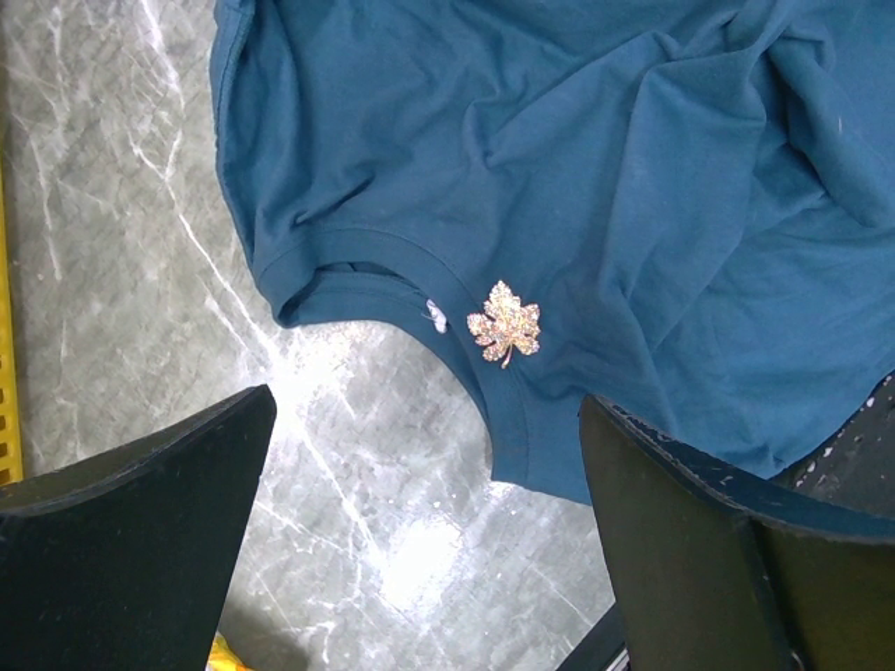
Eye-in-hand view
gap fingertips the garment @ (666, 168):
194 mm
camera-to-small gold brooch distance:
301 mm
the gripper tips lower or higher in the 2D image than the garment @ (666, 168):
lower
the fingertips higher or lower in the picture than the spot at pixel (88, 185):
lower
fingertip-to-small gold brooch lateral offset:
right 40 mm
